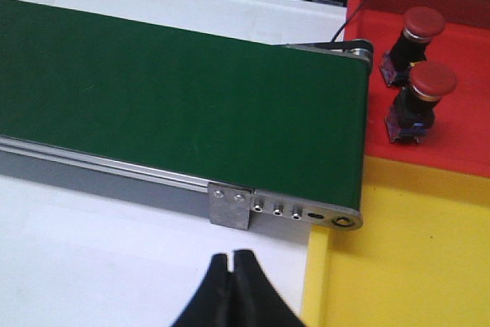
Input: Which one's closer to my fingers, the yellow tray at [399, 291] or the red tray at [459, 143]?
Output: The yellow tray.
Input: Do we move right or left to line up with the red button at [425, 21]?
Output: Right.
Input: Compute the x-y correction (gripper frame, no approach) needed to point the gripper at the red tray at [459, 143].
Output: Right: 220 mm, then down: 42 mm.
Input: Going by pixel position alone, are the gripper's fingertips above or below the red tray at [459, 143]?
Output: Below.
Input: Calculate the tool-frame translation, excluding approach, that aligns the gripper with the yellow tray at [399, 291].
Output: Right: 131 mm, then down: 132 mm.
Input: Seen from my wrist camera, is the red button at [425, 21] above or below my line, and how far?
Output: Up: 69 mm.
